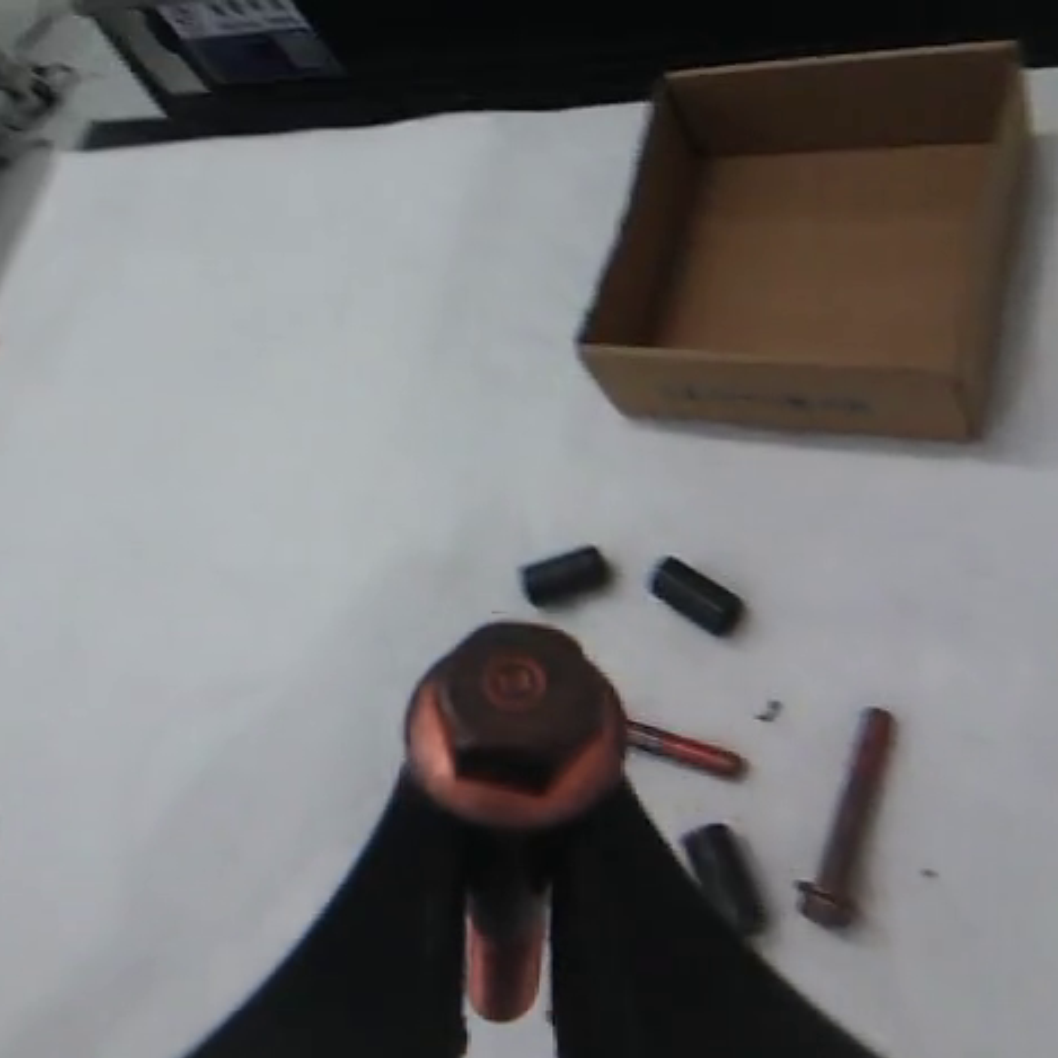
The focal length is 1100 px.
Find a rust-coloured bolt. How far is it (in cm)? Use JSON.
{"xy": [824, 903], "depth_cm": 35.3}
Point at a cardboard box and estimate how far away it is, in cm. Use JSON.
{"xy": [804, 271], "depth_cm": 47.0}
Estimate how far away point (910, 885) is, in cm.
35.6
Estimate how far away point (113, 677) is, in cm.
51.8
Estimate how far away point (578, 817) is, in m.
0.09
